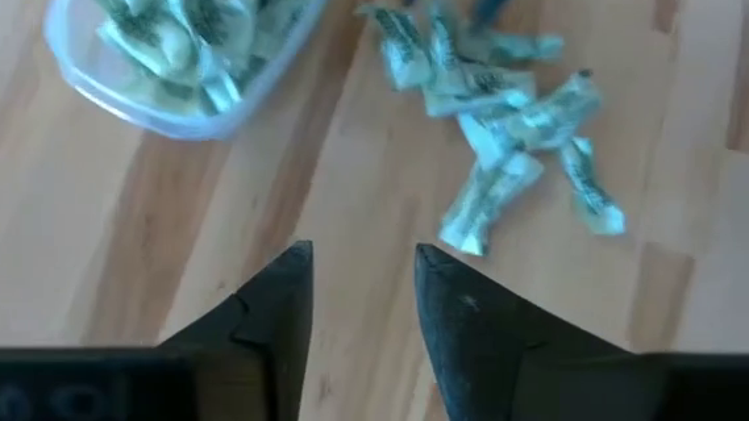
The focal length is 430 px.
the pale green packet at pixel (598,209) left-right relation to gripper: Right.
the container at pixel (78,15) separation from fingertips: 18.0 centimetres.
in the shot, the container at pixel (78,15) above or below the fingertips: Above.
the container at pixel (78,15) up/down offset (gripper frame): Up by 6.6 centimetres.
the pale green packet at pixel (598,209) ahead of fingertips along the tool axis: 11.2 centimetres.
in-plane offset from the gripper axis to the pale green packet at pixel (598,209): Right by 13.2 centimetres; down by 3.0 centimetres.
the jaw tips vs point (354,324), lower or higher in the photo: Higher.
